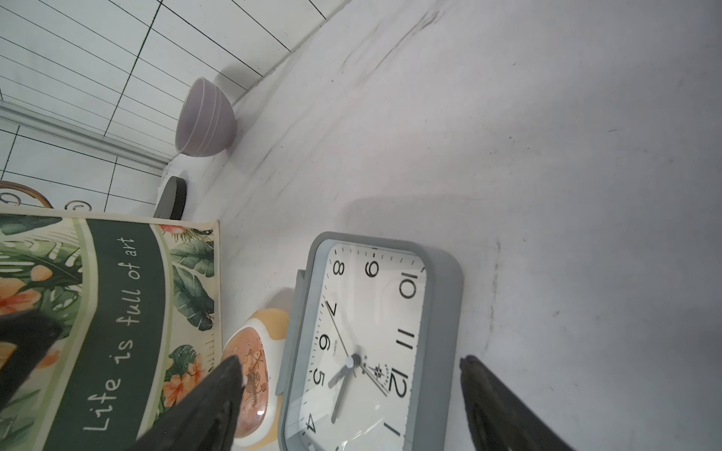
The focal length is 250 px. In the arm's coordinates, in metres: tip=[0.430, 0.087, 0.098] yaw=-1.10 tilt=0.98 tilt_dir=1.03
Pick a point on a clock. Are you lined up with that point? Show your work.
Clock: pixel (371, 343)
Going straight down, the gripper lands at: (416, 353)
Offset right in the picture: about -0.029 m
Offset up in the picture: about 0.002 m
Picture right, in the arm's axes = (cos(yaw), sin(yaw)) = (cos(-1.10), sin(-1.10)) = (0.454, -0.891)
Picture up, in the arm's axes = (-sin(yaw), cos(yaw)) = (0.891, 0.454)
Move = offset right * picture right + offset up * picture up = -0.029 * (0.454, -0.891) + 0.002 * (0.891, 0.454) = (-0.011, 0.027) m
New position = tip + move = (0.430, 0.087) + (-0.011, 0.027) = (0.419, 0.114) m
Length of the move = sqrt((-0.011)^2 + 0.027^2) = 0.029 m
Lined up (within 0.02 m)? 0.029 >= 0.02, so no
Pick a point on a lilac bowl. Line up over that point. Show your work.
Lilac bowl: pixel (204, 117)
Going straight down, the gripper lands at: (416, 353)
Offset right in the picture: about -0.287 m
Offset up in the picture: about 0.265 m
Picture right, in the arm's axes = (cos(yaw), sin(yaw)) = (cos(-1.10), sin(-1.10)) = (0.454, -0.891)
Picture up, in the arm's axes = (-sin(yaw), cos(yaw)) = (0.891, 0.454)
Move = offset right * picture right + offset up * picture up = -0.287 * (0.454, -0.891) + 0.265 * (0.891, 0.454) = (0.106, 0.376) m
New position = tip + move = (0.430, 0.087) + (0.106, 0.376) = (0.536, 0.463) m
Length of the move = sqrt(0.106^2 + 0.376^2) = 0.391 m
Lined up already (within 0.02 m)? 0.391 >= 0.02, so no
